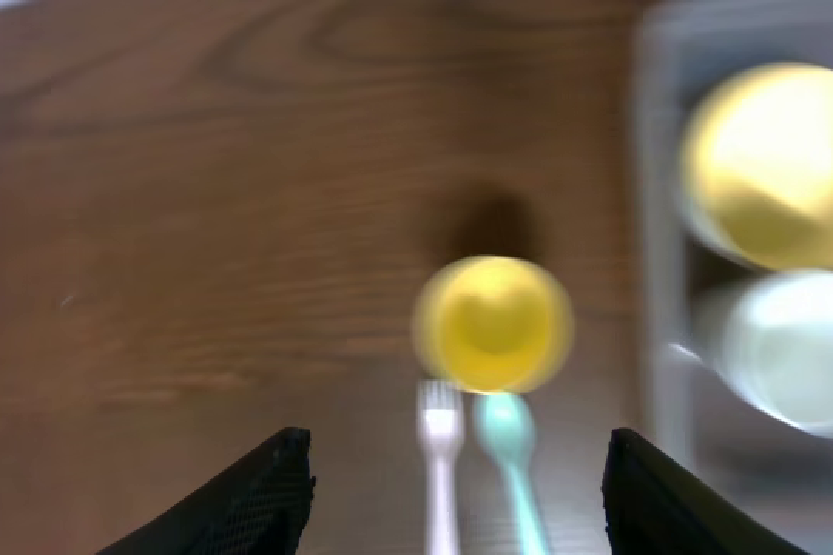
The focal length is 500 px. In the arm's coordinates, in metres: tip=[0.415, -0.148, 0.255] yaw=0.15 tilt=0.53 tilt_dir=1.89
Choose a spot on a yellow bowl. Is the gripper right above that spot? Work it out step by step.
Yellow bowl: at (492, 329)
Where the gripper would land: (478, 360)
Gap right in the picture: about 0.008 m
Gap up in the picture: about 0.017 m
Picture right, in the arm's axes = (cos(yaw), sin(yaw)) = (cos(0.15), sin(0.15)) = (0.989, 0.149)
Picture up, in the arm's axes = (-sin(yaw), cos(yaw)) = (-0.149, 0.989)
Move = gap right * picture right + gap up * picture up = 0.008 * (0.989, 0.149) + 0.017 * (-0.149, 0.989) = (0.005, 0.018) m
New position = tip + move = (0.415, -0.148) + (0.005, 0.018) = (0.420, -0.130) m
Length of the move = sqrt(0.005^2 + 0.018^2) = 0.019 m
Lined up (within 0.02 m)? 0.019 < 0.02, so yes
